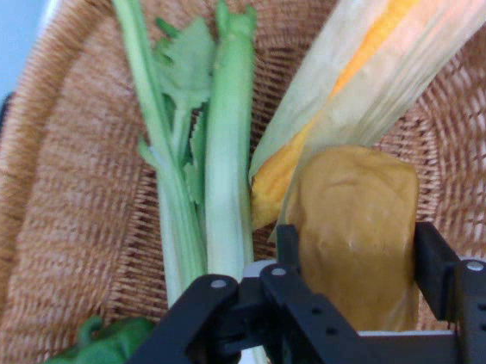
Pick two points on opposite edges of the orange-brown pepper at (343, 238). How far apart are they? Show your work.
Actual size: about 3.9 cm
Edge pixels: (299, 238), (413, 238)
Size in the image = 413 - 299 = 114 px
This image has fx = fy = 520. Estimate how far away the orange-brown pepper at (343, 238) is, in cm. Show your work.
Distance = focal length * actual size / size in the image = 520 * 3.9 / 114 = 17.8 cm
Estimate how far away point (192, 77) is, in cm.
27.3
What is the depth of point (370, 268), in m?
0.179
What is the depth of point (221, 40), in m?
0.274
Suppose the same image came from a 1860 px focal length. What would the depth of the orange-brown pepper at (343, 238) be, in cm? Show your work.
Distance = focal length * actual size / size in the image = 1860 * 3.9 / 114 = 63.6 cm
